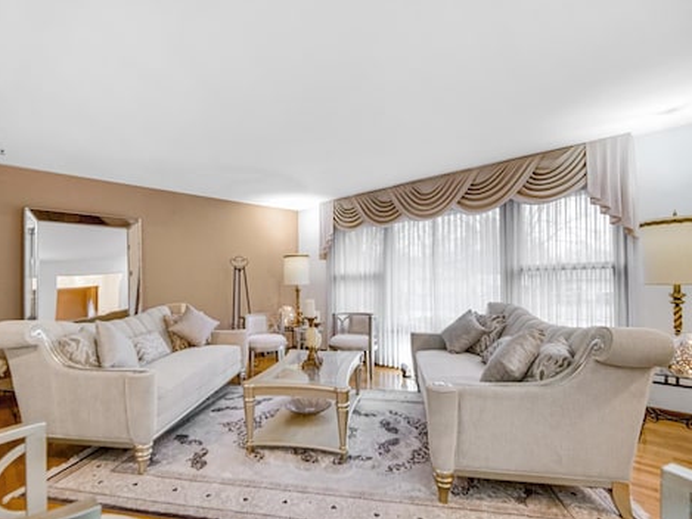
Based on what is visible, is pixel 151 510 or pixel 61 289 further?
pixel 61 289

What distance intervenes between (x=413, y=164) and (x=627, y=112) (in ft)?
5.30

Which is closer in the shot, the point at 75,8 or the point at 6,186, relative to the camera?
the point at 75,8

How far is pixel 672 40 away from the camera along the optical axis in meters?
1.98

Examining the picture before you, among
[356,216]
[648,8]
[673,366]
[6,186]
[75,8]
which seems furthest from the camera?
[356,216]

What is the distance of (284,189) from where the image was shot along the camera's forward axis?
14.4 feet

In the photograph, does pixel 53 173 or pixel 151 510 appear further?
pixel 53 173

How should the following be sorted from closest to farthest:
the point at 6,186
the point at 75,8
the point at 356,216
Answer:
the point at 75,8, the point at 6,186, the point at 356,216

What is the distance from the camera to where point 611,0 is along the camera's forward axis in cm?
168

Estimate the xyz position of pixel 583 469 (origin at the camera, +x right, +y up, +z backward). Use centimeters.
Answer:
(110, -100, -169)

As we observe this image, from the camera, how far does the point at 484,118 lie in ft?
8.91

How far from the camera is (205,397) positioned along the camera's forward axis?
261cm

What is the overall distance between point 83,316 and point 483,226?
4.38 m

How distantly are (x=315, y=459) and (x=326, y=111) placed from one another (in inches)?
91.1

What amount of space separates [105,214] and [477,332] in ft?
13.3

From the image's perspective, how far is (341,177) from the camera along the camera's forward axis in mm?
4013

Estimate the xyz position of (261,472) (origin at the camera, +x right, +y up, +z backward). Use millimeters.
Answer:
(-492, -1227, -1878)

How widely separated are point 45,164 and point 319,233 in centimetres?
331

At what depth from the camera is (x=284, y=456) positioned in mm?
2065

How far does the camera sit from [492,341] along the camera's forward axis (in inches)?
120

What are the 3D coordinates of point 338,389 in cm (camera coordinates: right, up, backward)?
(-6, -80, -206)

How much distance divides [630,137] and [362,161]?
220 cm

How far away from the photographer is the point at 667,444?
2.47 meters
